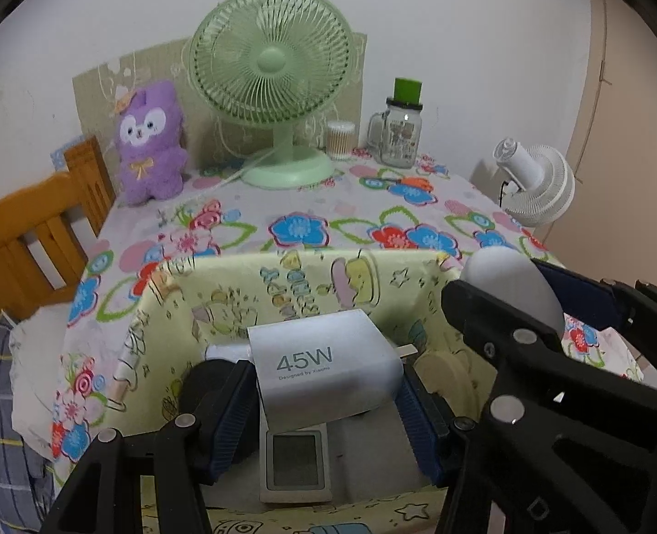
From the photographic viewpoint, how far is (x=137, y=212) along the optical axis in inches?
15.52

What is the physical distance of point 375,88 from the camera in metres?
0.54

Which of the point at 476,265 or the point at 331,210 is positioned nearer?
the point at 476,265

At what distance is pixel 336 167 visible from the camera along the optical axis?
1.682ft

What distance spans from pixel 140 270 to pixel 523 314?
36.4 cm

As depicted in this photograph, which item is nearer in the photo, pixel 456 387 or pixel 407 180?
pixel 456 387

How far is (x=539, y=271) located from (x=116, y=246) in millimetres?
461

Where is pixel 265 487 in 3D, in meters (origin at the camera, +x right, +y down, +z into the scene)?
(-0.036, 0.126, 0.122)

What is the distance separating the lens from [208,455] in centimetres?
5.8

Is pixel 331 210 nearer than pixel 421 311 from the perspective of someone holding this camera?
No

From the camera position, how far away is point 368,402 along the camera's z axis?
9.9 centimetres

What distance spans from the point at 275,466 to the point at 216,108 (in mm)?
406

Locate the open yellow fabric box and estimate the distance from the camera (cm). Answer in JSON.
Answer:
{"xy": [274, 285], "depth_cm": 17.4}

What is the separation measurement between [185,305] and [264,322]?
5.7 centimetres

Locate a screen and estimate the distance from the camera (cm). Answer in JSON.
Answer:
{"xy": [297, 461], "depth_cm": 13.8}

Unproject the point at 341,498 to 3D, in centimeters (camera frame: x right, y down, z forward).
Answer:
(0.9, 14.6, 13.4)

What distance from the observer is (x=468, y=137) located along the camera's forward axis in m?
0.70

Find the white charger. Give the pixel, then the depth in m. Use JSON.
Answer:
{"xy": [326, 372], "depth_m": 0.095}

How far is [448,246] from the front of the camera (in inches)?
13.65

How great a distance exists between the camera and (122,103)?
1.097ft
